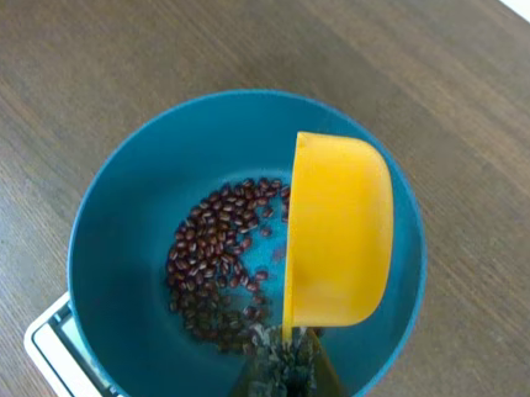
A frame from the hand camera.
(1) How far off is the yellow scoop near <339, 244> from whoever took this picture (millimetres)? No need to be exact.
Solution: 93 millimeters
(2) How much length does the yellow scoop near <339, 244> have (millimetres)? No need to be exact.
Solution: 48 millimeters
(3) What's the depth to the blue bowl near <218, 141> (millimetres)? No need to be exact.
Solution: 240 millimeters
